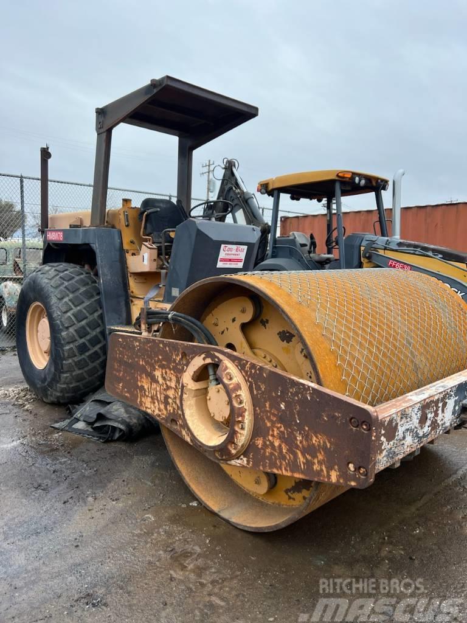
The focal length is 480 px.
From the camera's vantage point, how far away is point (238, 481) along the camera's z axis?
2.37m

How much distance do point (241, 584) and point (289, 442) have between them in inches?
27.1

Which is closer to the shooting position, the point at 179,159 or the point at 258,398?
the point at 258,398

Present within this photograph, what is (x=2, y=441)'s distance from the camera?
343 centimetres

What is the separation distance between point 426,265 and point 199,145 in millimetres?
2819

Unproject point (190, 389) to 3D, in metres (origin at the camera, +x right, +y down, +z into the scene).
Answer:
(-0.19, 0.34, 2.11)

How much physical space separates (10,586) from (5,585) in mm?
23

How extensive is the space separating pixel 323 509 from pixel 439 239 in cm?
968

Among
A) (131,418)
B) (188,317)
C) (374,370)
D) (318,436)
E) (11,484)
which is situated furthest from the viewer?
(131,418)

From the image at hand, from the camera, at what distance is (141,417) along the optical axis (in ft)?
11.1

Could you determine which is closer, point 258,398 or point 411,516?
point 258,398

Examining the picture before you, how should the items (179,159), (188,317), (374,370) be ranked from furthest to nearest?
1. (179,159)
2. (188,317)
3. (374,370)

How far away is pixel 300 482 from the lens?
6.83 feet

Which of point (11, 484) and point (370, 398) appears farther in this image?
point (11, 484)

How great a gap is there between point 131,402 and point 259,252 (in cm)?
387

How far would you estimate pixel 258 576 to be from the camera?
1.99m

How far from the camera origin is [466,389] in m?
2.02

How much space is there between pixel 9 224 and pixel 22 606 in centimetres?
738

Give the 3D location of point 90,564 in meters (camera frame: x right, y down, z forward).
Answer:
(-0.62, 1.10, 2.08)

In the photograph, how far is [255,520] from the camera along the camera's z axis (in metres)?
2.20

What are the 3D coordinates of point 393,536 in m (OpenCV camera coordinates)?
(0.76, 1.07, 2.28)

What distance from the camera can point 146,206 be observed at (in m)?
4.05

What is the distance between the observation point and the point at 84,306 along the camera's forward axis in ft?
12.3
